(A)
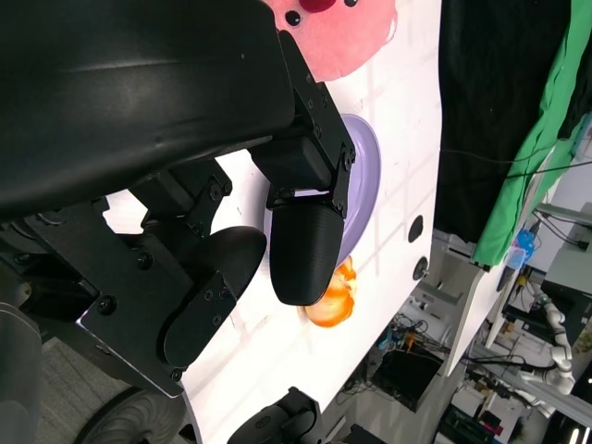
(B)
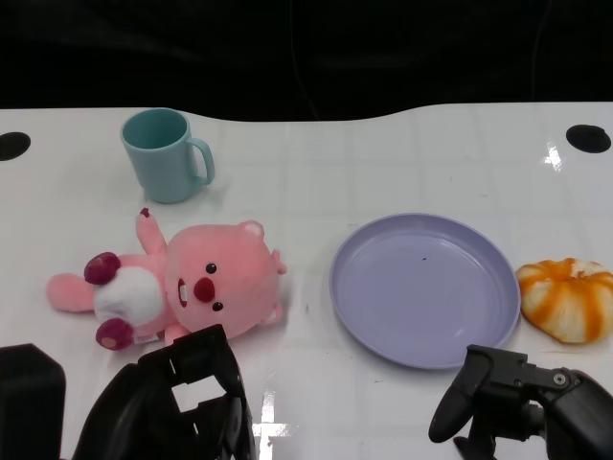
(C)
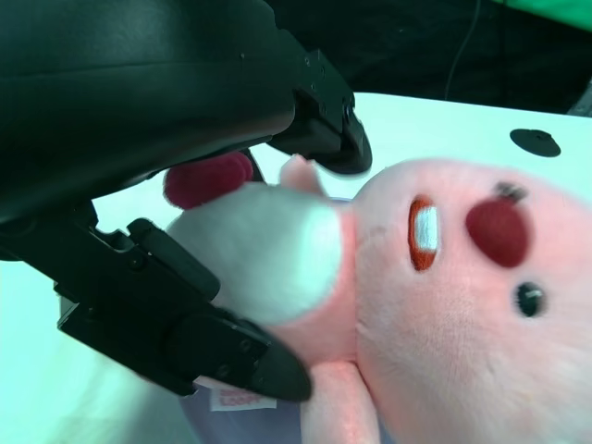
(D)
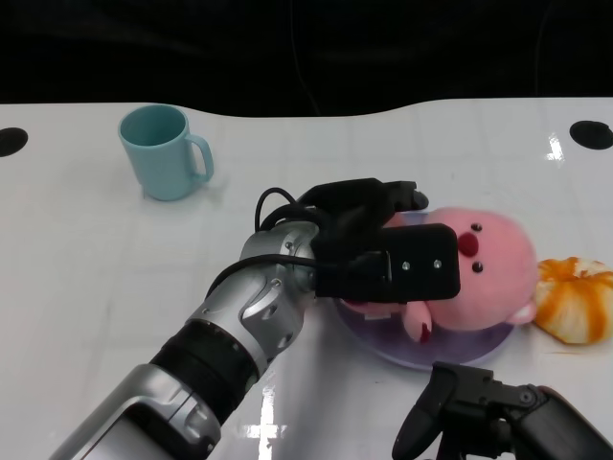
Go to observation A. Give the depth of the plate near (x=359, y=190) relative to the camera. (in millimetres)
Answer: 487
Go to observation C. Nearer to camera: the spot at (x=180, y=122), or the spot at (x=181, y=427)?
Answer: spot at (x=180, y=122)
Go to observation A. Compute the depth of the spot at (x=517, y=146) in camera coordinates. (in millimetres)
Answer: 798
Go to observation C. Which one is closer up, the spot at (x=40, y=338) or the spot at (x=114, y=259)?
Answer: spot at (x=114, y=259)
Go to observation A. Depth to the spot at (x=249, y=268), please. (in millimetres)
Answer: 115
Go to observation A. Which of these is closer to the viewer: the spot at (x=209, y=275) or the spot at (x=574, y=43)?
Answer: spot at (x=209, y=275)
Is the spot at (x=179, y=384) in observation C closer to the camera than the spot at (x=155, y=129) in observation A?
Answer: No.
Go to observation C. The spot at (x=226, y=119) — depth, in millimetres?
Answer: 74
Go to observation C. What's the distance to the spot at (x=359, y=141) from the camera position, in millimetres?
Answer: 152
